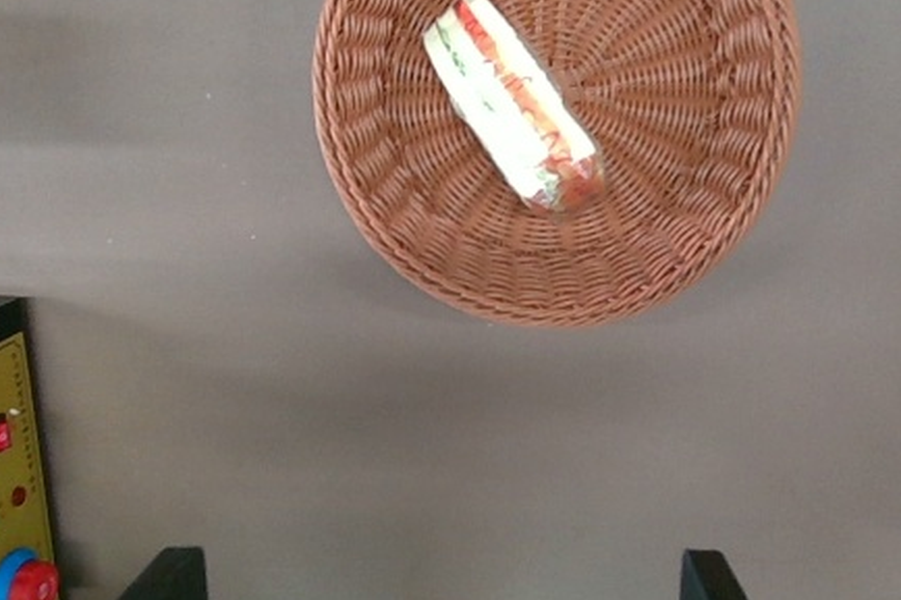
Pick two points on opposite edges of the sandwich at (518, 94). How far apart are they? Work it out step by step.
Actual size ≈ 5.2 cm
Opposite edges: (471, 129), (547, 74)
Size in the image = √((547 - 471)² + (129 - 74)²) = 94 px
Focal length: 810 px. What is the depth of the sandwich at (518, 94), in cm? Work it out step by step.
Distance = focal length × actual size / size in the image = 810 × 5.2 / 94 = 44.8 cm
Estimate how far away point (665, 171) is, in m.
0.536
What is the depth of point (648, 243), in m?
0.539
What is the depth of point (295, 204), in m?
0.562
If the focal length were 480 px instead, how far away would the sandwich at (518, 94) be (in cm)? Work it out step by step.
Distance = focal length × actual size / size in the image = 480 × 5.2 / 94 = 26.6 cm
